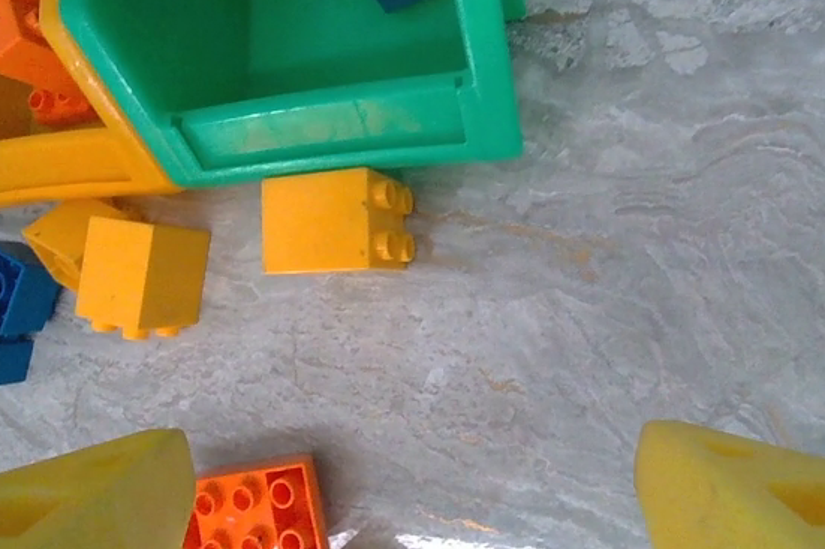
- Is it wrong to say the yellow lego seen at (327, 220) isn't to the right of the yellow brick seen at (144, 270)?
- yes
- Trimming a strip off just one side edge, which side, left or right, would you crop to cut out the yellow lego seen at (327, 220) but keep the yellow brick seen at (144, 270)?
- right
